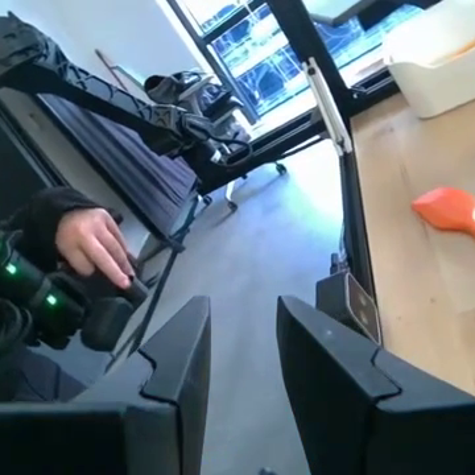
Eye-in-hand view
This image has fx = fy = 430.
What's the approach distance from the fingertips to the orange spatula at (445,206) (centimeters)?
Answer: 25.5cm.
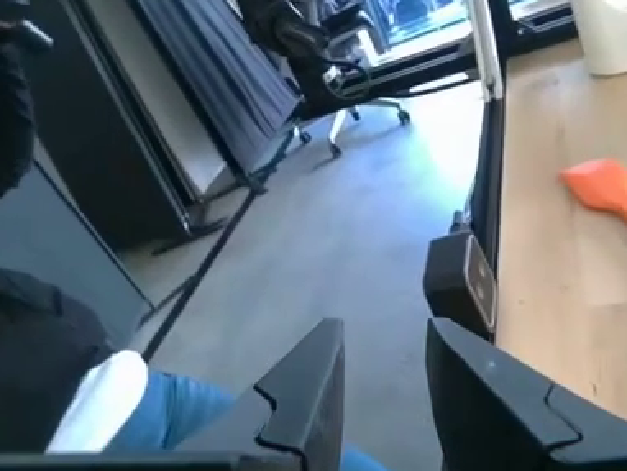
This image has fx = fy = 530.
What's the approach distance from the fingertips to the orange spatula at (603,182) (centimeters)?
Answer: 26.4cm.
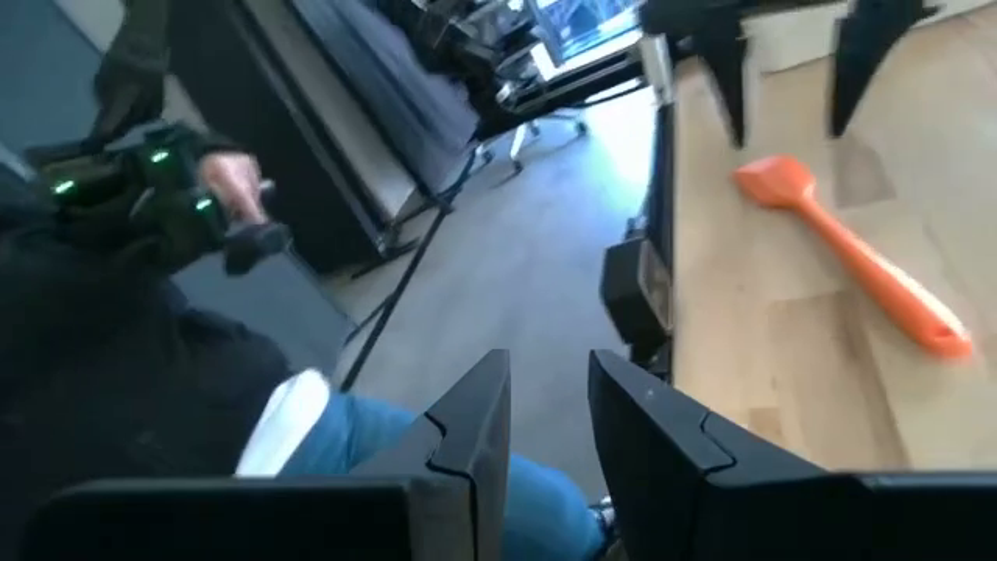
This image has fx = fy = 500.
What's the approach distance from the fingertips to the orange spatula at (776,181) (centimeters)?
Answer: 25.4cm.
